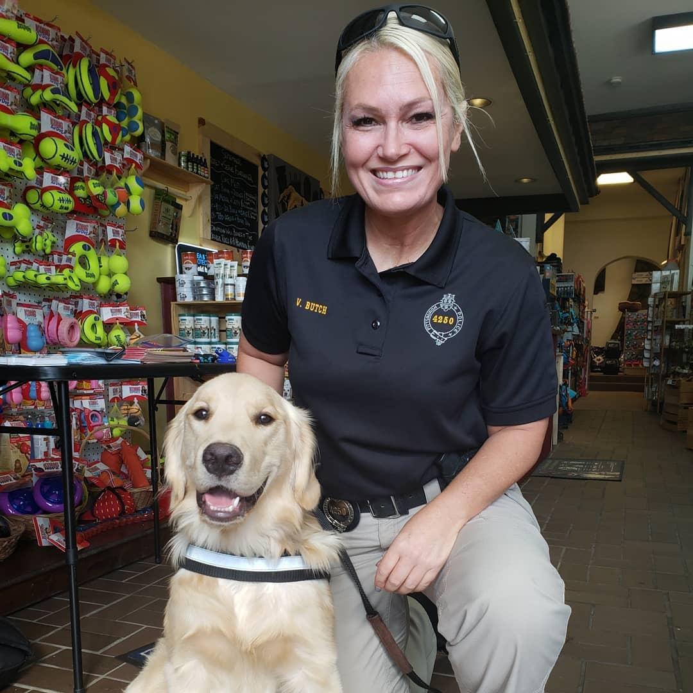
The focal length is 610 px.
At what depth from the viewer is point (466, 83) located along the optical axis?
4789mm

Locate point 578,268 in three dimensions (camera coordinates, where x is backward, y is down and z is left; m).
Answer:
(-18.47, -2.36, -7.02)

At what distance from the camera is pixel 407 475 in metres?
1.56

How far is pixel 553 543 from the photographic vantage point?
3.74 metres

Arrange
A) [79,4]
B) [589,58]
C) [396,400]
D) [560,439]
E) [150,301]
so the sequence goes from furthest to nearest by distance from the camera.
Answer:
[560,439] > [589,58] > [150,301] > [79,4] > [396,400]

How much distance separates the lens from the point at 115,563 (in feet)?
10.5

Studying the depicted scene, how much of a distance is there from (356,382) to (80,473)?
249 centimetres

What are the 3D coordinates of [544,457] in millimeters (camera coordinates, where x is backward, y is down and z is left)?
(-5961, 1081, -1934)

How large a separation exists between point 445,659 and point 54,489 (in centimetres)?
203

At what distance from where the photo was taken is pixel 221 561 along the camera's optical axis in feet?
4.60

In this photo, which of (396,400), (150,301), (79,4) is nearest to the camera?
(396,400)

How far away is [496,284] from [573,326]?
8.25 m

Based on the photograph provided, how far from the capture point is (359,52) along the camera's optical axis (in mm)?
1509

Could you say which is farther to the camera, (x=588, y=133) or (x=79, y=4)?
(x=588, y=133)

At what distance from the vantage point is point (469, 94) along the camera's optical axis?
16.4ft

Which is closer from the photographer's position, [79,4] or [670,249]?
[79,4]

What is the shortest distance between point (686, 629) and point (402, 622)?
1633 millimetres

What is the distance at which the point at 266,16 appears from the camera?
13.0ft

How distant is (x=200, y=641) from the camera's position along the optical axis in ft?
4.27

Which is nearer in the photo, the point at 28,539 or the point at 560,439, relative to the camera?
the point at 28,539

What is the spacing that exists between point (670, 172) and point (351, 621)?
45.9 ft

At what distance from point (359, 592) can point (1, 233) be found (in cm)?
267

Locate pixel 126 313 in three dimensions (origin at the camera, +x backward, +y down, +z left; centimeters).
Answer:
(-385, -21, 139)
